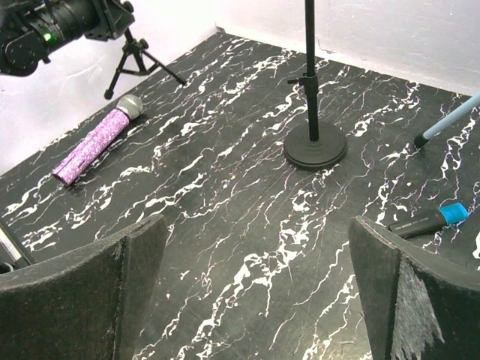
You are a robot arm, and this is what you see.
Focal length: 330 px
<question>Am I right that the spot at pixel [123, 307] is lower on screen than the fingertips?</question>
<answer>Yes.</answer>
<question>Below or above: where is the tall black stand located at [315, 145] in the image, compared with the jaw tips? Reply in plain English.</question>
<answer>In the image, the tall black stand located at [315, 145] is above the jaw tips.</answer>
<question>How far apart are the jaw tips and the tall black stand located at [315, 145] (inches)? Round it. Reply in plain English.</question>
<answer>The distance separating the tall black stand located at [315, 145] from the fingertips is 17 inches.</answer>
